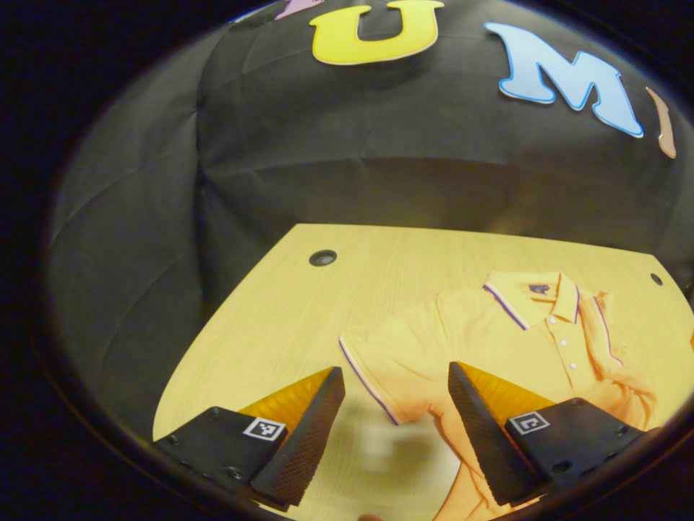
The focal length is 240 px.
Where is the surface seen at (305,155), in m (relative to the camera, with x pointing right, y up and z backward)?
(-0.113, 0.286, -0.508)

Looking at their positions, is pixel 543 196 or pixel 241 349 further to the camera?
pixel 543 196

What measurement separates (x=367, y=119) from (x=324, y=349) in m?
0.50

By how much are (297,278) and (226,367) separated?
223 millimetres

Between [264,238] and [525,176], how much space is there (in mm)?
745

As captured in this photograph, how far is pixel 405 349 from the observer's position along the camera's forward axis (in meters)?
0.26

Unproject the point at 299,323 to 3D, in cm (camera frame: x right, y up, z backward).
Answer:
(-7.4, -10.5, -33.0)

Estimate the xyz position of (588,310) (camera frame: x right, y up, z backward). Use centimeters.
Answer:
(36.7, -8.8, -19.9)

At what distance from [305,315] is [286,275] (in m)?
0.12

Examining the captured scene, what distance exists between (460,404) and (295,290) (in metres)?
0.34

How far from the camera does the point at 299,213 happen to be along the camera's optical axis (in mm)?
608

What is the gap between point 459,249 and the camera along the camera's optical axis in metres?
0.43

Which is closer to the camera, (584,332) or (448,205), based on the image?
(584,332)

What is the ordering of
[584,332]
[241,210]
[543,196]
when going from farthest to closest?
[241,210]
[543,196]
[584,332]

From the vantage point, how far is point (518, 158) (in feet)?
1.09

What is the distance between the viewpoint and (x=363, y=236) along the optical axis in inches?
20.55

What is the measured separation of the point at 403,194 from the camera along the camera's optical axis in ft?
1.58

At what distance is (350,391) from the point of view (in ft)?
0.73

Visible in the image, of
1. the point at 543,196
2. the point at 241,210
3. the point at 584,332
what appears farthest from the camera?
the point at 241,210

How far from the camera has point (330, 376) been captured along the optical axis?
0.420 feet

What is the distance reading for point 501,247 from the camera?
0.42 metres

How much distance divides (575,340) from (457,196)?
0.40m

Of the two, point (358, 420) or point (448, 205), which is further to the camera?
point (448, 205)
